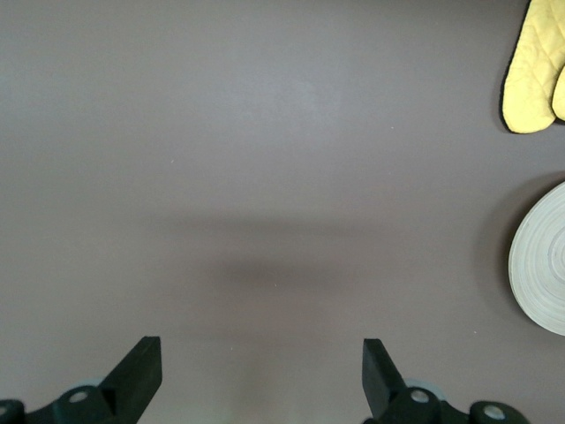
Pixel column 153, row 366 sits 0.143 m from the camera.
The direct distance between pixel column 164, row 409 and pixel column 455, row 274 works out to 0.615 m.
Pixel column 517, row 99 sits 0.543 m from the camera.
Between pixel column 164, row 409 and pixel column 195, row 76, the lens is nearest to pixel column 195, row 76.
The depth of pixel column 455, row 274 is 0.618 m.
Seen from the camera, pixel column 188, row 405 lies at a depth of 0.667 m.
